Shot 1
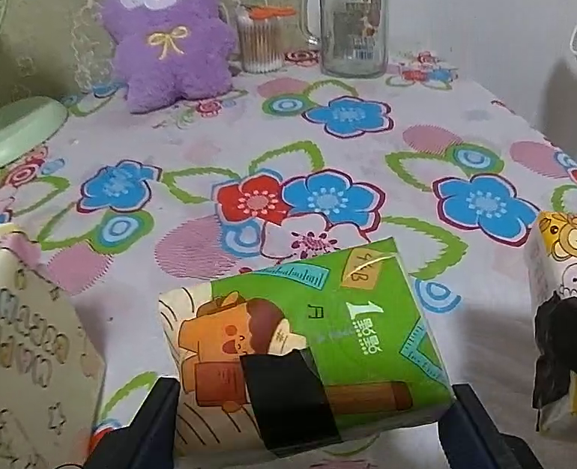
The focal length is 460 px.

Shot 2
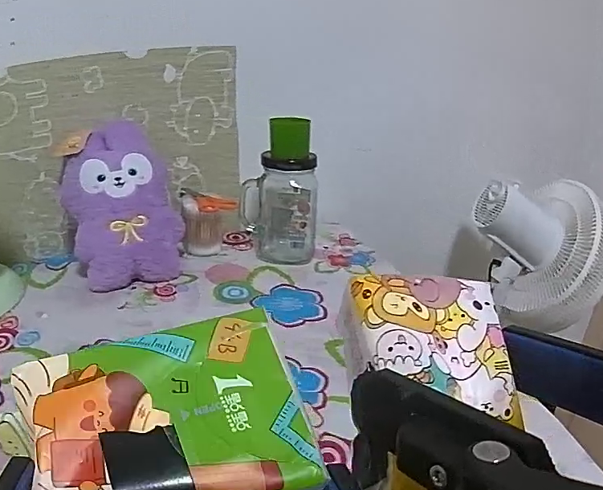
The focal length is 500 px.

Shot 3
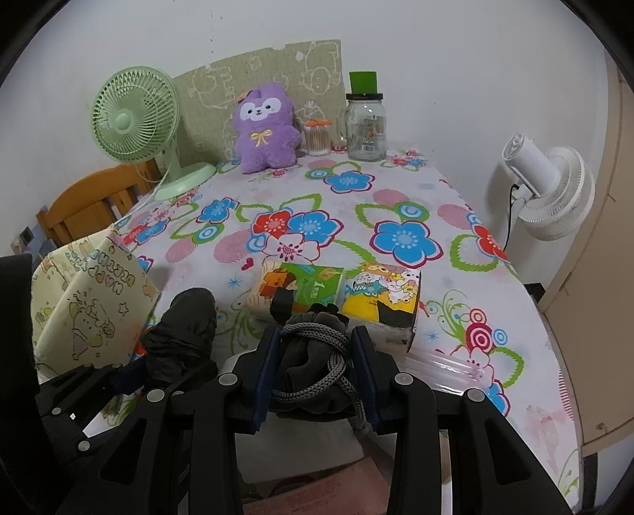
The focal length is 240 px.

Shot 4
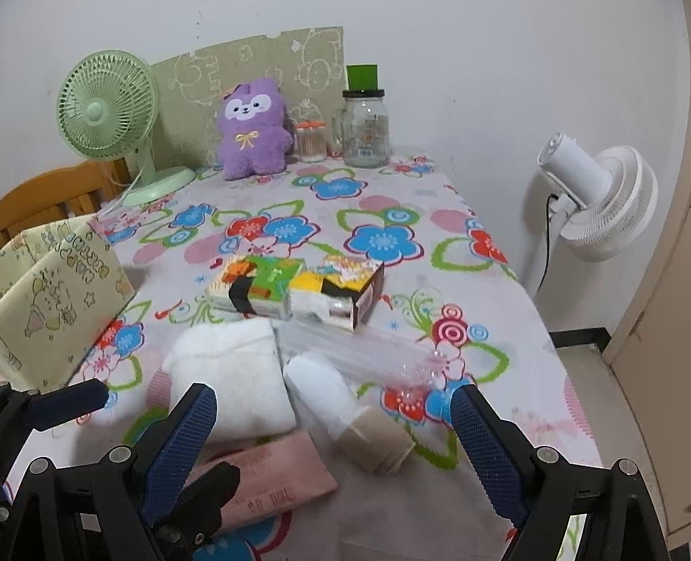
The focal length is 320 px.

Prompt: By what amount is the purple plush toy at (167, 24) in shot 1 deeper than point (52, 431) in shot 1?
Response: 29.4 cm

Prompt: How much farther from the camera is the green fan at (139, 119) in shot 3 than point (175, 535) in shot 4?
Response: 23.5 cm

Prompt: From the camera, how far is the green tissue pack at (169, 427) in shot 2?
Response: 10.4 cm

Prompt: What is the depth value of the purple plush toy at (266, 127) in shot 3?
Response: 42.3 cm

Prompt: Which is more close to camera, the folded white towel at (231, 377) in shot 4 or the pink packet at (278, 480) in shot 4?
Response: the pink packet

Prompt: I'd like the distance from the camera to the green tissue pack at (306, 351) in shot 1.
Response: 11.1 cm

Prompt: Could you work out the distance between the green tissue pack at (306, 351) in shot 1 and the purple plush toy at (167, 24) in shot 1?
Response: 44.3 cm

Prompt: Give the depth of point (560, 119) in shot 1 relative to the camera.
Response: 77.7 cm

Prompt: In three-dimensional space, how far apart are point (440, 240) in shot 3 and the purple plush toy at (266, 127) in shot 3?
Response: 39.0 cm

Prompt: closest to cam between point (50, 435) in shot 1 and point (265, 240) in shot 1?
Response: point (50, 435) in shot 1

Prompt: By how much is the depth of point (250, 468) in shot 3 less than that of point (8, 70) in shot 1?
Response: 41.9 cm

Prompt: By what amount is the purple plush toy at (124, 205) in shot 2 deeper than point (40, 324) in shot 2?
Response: 7.7 cm

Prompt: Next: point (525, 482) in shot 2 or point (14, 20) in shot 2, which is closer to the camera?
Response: point (525, 482) in shot 2

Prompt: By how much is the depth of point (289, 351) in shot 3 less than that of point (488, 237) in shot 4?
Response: 22.8 cm

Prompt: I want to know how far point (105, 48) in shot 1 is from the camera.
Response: 55.7 cm

